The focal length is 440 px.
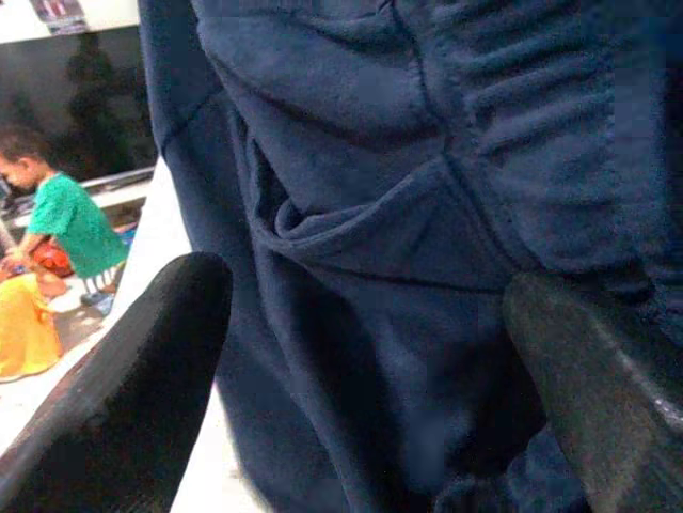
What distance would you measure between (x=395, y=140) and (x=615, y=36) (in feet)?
0.151

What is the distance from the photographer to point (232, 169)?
139 millimetres

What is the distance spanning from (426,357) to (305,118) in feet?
0.230

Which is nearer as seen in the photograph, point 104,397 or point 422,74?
point 104,397

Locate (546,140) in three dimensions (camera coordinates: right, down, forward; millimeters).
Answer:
(39, -22, 85)

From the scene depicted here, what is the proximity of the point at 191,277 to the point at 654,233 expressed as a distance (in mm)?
87

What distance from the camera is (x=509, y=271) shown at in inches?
4.09

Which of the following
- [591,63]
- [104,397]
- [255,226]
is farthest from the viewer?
[255,226]

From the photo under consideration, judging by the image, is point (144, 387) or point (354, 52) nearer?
point (144, 387)

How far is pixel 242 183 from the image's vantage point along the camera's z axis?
136 millimetres

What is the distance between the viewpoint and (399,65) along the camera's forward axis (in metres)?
0.096

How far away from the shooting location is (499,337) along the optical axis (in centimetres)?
11.1

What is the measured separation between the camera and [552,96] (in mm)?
81

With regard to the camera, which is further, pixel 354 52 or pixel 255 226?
pixel 255 226

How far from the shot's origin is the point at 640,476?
6.1cm

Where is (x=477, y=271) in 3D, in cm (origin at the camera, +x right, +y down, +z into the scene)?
(3.3, 0.4, 10.8)

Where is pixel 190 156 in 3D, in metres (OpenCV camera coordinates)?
(-0.051, -0.032, 0.140)

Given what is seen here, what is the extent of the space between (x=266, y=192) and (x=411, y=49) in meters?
0.057

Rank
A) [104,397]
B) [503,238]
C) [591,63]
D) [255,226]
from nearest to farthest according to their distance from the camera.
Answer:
[104,397]
[591,63]
[503,238]
[255,226]

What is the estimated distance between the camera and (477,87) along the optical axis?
0.088 meters

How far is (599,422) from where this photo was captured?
0.068 m
